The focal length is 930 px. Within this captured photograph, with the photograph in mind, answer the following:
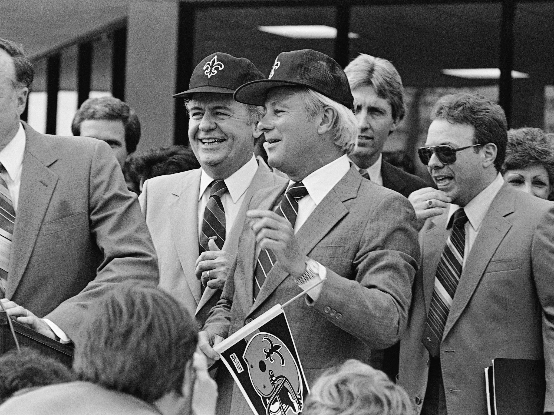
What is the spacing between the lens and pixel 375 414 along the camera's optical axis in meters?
2.35

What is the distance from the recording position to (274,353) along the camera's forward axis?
126 inches

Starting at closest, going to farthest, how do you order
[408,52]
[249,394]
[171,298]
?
[171,298], [249,394], [408,52]

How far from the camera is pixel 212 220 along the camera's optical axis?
4062mm

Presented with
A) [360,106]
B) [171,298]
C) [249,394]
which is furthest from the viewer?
[360,106]

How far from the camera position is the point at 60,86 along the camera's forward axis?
12703mm

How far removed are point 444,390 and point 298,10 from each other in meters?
5.88

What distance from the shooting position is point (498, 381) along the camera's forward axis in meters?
3.47

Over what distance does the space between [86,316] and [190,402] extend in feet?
1.01

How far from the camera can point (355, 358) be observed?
335 centimetres

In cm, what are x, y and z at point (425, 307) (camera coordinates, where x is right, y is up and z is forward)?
(61, -41, 382)

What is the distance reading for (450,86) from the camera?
8.35m

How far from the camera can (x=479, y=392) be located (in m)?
3.55

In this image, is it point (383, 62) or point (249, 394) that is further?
point (383, 62)

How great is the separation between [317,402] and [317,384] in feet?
0.20

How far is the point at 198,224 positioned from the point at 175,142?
5233mm

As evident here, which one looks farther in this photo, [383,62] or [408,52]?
[408,52]

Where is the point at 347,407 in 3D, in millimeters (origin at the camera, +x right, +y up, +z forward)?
(177, -506, 2346)

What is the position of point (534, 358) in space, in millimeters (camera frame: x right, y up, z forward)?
(988, -580, 3562)

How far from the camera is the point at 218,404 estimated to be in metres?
3.55

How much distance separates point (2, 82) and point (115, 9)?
6.74m

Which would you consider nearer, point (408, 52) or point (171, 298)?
point (171, 298)

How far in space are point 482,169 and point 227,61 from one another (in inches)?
48.4
